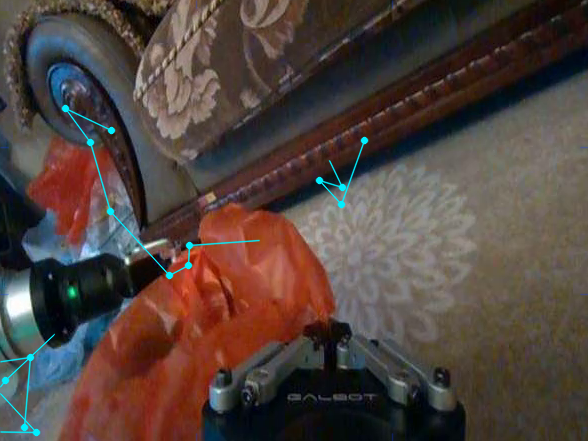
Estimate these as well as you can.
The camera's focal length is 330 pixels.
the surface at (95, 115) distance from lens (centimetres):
83.0
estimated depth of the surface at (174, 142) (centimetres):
72.1
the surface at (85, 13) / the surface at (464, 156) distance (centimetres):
86.9
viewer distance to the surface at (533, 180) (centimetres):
52.9
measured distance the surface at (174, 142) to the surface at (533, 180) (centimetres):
69.1
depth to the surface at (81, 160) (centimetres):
106.6
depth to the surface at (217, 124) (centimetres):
67.5
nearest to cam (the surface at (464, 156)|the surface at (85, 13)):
surface at (464, 156)
